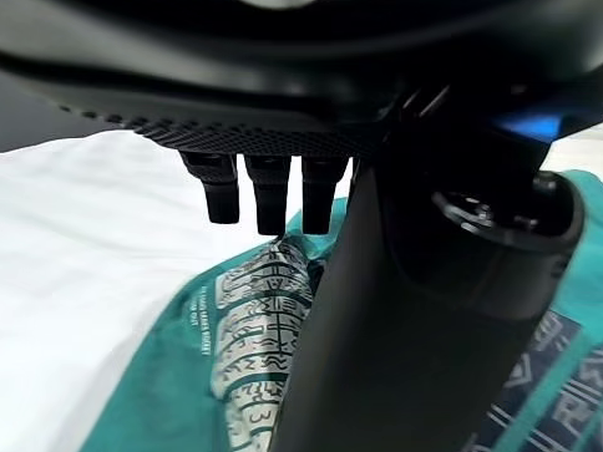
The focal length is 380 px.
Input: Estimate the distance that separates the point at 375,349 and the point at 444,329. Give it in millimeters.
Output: Straight-line distance, the point at 375,349 to the point at 444,329: 13 millimeters.
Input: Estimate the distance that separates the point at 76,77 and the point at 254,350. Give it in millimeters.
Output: Straight-line distance, the point at 76,77 to the point at 254,350: 96 millimeters.
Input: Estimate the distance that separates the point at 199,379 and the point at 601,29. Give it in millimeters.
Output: Straight-line distance, the point at 199,379 to the point at 601,29: 142 millimeters.
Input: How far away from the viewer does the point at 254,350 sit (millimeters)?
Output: Relative to the camera, the point at 254,350 sits at a depth of 125 millimeters.
